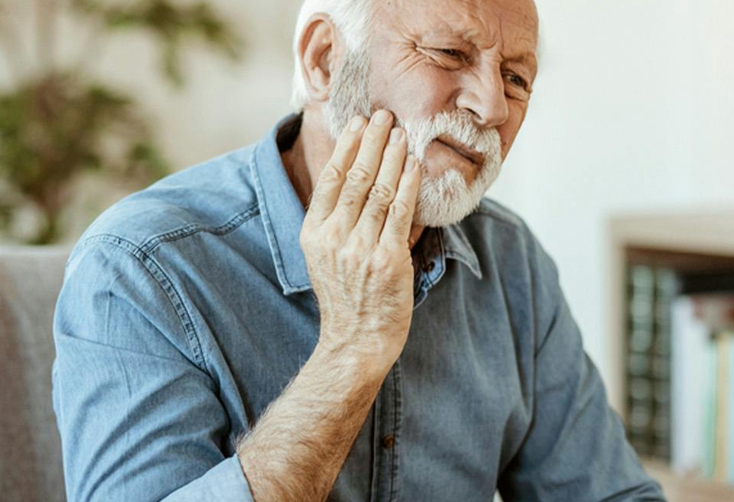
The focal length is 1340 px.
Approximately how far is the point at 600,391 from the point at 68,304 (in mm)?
601

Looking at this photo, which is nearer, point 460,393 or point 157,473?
point 157,473

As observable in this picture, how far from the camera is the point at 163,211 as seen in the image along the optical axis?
4.12 ft

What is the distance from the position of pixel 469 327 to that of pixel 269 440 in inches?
13.9

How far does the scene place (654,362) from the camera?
2183mm

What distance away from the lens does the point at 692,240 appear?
2069 mm

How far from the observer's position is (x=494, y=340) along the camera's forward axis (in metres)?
1.41

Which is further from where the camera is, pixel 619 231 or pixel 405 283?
pixel 619 231

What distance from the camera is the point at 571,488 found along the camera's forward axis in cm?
143

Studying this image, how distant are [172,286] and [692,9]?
1.72 metres

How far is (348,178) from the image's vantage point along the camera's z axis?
1205mm

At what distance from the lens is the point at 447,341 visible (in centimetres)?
137

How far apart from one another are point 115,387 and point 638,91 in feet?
6.03

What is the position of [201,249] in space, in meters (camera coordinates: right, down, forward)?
(-0.15, 0.00, 1.24)

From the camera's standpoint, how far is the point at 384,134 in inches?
48.6

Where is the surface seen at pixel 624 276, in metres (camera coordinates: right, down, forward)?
(0.42, 0.04, 2.20)

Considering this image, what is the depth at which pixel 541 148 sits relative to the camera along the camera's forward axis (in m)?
2.95

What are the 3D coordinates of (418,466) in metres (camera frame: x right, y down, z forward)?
(0.05, 0.21, 1.32)

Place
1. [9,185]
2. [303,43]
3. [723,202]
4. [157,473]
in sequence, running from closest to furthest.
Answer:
[157,473]
[303,43]
[723,202]
[9,185]

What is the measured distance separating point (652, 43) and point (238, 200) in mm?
1612

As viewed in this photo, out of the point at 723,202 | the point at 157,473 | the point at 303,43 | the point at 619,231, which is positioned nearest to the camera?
the point at 157,473

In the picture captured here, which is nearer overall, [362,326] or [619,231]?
[362,326]

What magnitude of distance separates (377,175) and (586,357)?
16.3 inches
